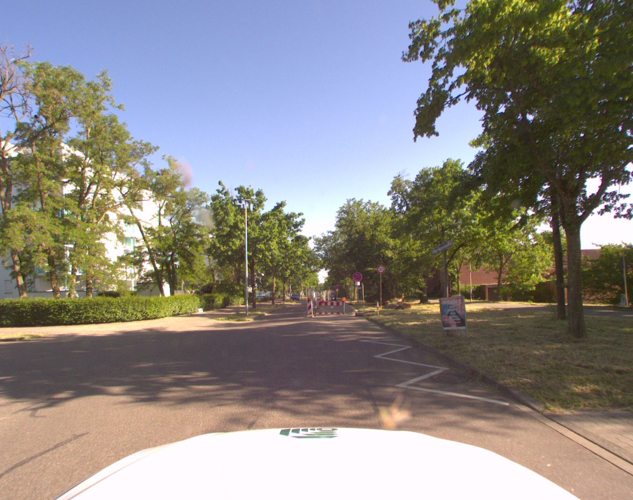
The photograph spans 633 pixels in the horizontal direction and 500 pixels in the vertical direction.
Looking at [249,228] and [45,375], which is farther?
[249,228]

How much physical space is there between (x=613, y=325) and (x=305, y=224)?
2495 cm

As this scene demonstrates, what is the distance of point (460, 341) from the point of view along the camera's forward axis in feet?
28.6

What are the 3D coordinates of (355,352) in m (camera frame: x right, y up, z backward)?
(0.98, -2.62, -8.93)

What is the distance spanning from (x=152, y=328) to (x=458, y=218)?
19.6 metres

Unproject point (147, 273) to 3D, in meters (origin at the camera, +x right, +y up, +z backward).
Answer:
(-18.02, -2.52, -36.92)

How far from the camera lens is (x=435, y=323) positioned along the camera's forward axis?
14.3 metres

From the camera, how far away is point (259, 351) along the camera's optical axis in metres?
9.44

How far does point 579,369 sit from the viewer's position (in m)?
5.74

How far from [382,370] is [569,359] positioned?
3.34 metres

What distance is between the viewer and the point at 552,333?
29.6ft

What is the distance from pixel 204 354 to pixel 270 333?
16.4 ft

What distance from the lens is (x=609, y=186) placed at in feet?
32.8

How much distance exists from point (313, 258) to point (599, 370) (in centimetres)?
5221

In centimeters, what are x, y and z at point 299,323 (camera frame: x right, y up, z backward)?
(-94, -385, -1839)

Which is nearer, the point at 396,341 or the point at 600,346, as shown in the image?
the point at 600,346

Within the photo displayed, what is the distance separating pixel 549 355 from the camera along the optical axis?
22.5 ft

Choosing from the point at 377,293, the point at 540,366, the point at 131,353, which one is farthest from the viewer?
the point at 377,293

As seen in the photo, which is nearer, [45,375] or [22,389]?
[22,389]

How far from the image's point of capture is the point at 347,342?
10.6m

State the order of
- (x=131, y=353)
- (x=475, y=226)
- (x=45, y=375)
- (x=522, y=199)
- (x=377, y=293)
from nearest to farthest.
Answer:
(x=45, y=375) < (x=131, y=353) < (x=522, y=199) < (x=475, y=226) < (x=377, y=293)

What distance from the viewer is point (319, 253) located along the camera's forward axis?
63431 millimetres

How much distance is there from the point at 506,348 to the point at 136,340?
41.4 ft
